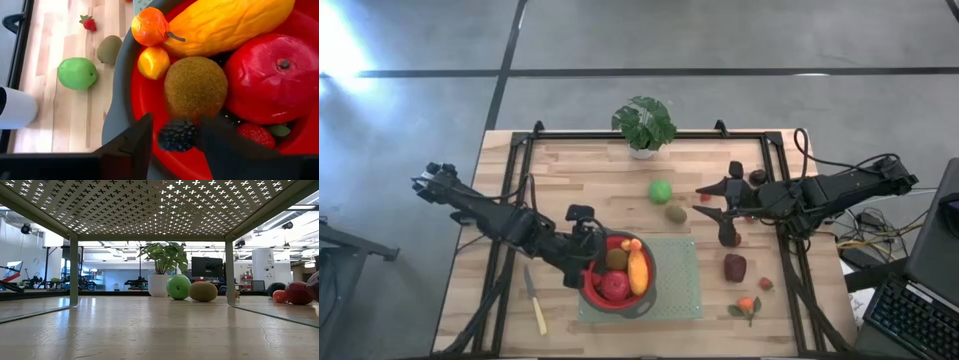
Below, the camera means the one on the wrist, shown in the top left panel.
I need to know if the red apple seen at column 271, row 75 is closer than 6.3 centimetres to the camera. no
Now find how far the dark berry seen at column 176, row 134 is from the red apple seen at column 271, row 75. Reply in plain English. The vector from the red apple seen at column 271, row 75 to the dark berry seen at column 176, row 134 has a length of 8.2 centimetres.
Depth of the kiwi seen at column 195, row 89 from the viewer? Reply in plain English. Relative to the camera, the kiwi seen at column 195, row 89 sits at a depth of 12.4 centimetres.
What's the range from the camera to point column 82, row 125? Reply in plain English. From the look of it, point column 82, row 125 is 37.9 centimetres from the camera.
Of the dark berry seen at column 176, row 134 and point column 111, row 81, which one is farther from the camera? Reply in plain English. As for point column 111, row 81 and the dark berry seen at column 176, row 134, the farther away is point column 111, row 81.
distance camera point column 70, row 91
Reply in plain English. The distance from the camera to point column 70, row 91 is 41.3 centimetres.
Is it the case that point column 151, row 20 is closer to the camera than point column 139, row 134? no
